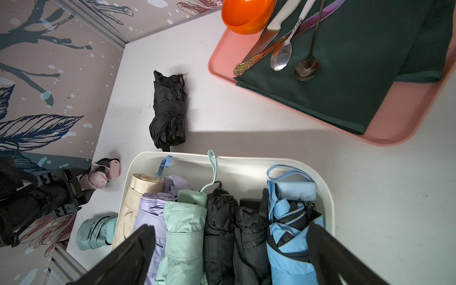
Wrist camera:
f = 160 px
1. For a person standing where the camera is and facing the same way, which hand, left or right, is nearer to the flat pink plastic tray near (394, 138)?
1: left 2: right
2
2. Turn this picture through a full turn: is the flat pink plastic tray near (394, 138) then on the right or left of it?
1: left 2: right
2
